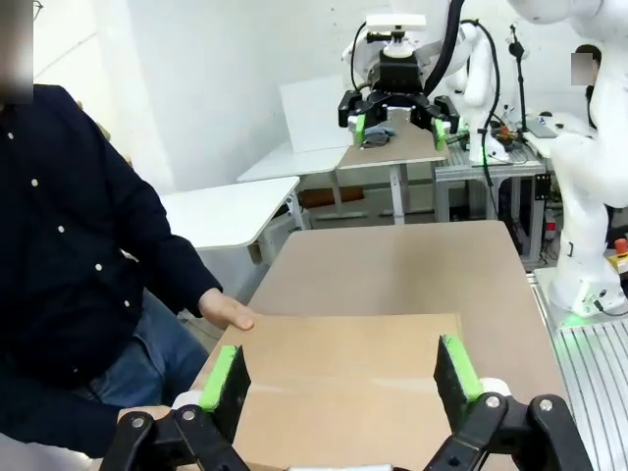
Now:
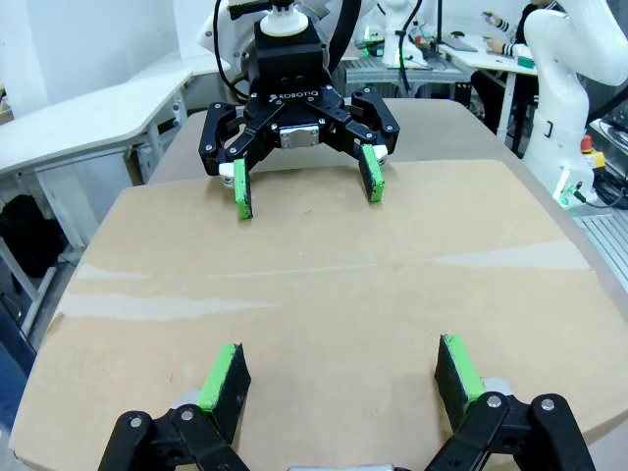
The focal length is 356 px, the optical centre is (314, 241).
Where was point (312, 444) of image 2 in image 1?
[284, 443]
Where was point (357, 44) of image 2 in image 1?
[449, 139]
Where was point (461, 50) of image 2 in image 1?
[543, 138]
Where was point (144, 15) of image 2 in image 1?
[259, 103]
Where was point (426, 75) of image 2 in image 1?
[508, 169]
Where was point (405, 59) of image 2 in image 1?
[488, 156]
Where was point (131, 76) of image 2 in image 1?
[250, 161]
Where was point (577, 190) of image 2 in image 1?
[598, 299]
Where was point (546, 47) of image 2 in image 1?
[565, 172]
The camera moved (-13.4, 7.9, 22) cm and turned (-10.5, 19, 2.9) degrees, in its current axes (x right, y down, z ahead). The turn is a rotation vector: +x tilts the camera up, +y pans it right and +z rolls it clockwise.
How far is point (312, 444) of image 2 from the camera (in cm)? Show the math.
In image 1: (284, 443)
Lens distortion: too large to triangulate
Depth ≈ 12.0 cm
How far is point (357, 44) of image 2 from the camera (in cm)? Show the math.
In image 1: (449, 139)
Lens distortion: too large to triangulate
Depth ≈ 181.9 cm
